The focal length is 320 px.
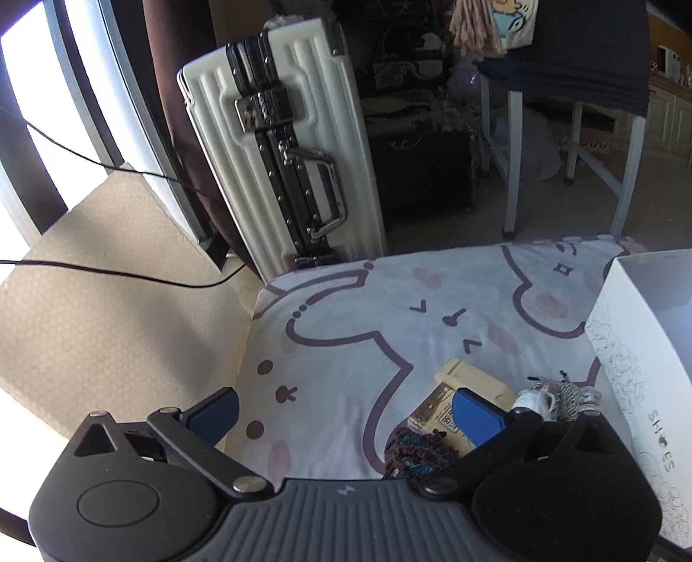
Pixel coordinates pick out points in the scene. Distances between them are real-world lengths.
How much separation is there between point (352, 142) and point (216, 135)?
0.189m

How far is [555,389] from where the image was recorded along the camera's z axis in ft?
0.835

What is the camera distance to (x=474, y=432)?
11.0 cm

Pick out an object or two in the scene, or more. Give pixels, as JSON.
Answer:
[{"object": "flat yellow card packet", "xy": [472, 385]}]

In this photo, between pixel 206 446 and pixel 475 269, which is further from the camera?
pixel 475 269

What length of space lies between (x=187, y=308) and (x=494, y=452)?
38.7cm

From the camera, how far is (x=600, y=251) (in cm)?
41.0

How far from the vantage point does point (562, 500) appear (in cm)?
4.7

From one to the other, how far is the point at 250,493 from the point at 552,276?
1.597 ft

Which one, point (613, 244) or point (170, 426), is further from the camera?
point (613, 244)

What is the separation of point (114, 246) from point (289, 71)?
0.291 meters

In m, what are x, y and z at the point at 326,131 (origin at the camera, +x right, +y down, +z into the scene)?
(-0.024, -0.241, 0.374)

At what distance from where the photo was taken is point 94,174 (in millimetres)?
271

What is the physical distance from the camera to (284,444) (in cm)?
33.0

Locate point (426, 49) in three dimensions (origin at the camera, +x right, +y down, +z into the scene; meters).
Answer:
(0.296, -0.959, 0.838)

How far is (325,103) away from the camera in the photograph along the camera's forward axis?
0.345 m

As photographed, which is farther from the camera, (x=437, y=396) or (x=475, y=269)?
(x=475, y=269)

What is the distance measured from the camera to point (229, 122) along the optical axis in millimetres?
358
